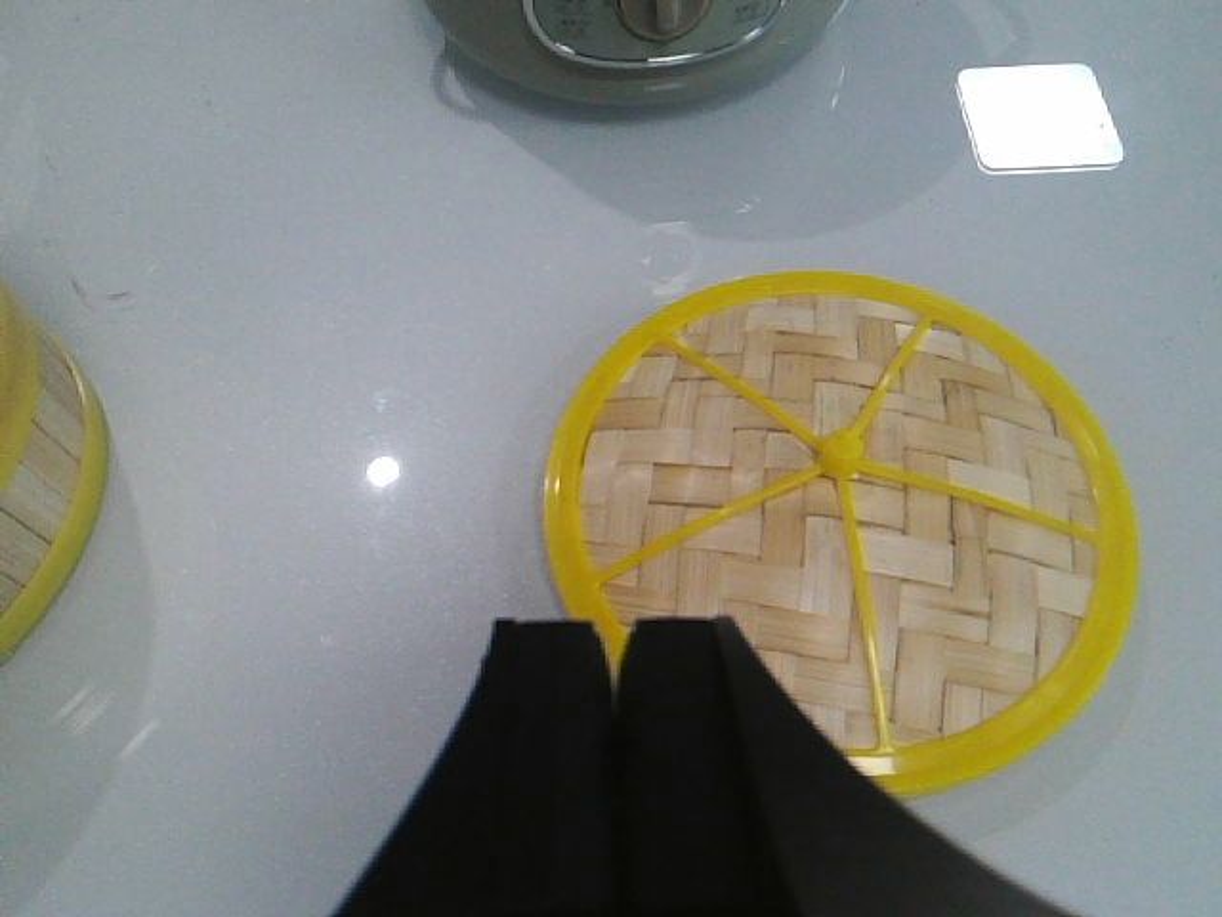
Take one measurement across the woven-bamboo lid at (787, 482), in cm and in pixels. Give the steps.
Physical span: about 21.6 cm
Edge pixels: (583, 386), (1120, 639)
Apparent span = sqrt((1120 - 583)^2 + (639 - 386)^2) = 594 px
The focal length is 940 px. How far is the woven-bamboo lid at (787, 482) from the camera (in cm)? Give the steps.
Distance from the camera = focal length * physical span / apparent span = 940 * 21.6 / 594 = 34.2 cm
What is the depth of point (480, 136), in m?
0.496
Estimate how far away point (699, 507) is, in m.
0.344
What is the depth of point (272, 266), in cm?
45.5
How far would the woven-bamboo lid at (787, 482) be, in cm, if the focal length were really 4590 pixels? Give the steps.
Distance from the camera = focal length * physical span / apparent span = 4590 * 21.6 / 594 = 166.9 cm
